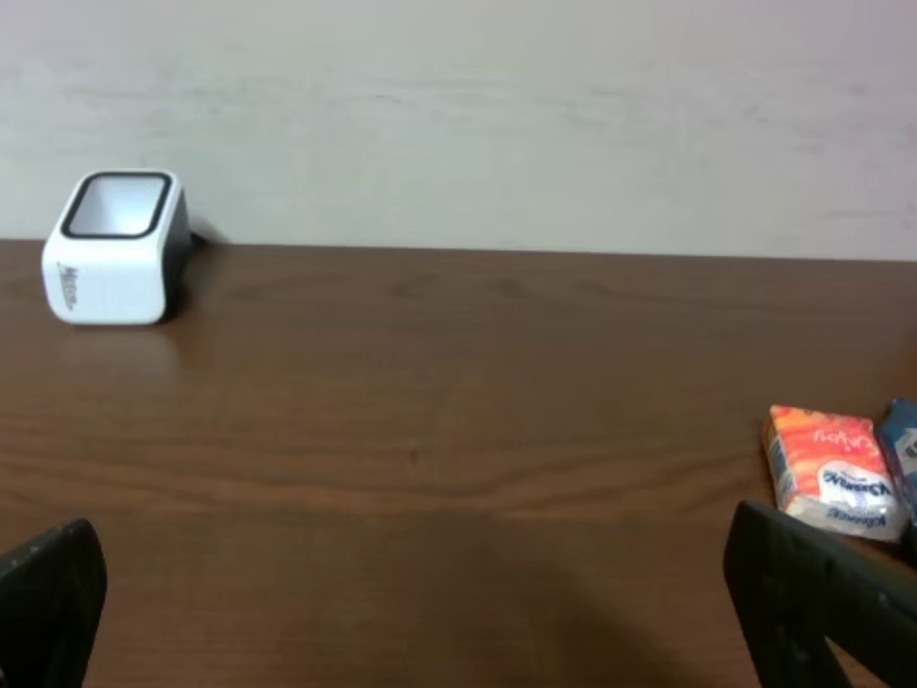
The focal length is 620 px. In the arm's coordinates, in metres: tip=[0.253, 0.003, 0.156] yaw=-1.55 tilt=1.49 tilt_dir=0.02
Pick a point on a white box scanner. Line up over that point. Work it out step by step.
White box scanner: at (115, 251)
Going straight down, the gripper lands: below the image
Offset right in the image ≈ -0.209 m
Offset up in the image ≈ 0.349 m
Image right, in the arm's axes = (cos(yaw), sin(yaw)) = (cos(-1.55), sin(-1.55)) = (0.021, -1.000)
Image up, in the arm's axes = (-sin(yaw), cos(yaw)) = (1.000, 0.021)
Move = offset right × image right + offset up × image up = -0.209 × (0.021, -1.000) + 0.349 × (1.000, 0.021) = (0.345, 0.216) m
Goal = tip + move = (0.253, 0.003) + (0.345, 0.216) = (0.598, 0.219) m
Length of the move = √(0.345² + 0.216²) = 0.407 m
Lined up before the move (within 0.02 m)? 0.407 ≥ 0.02, so no
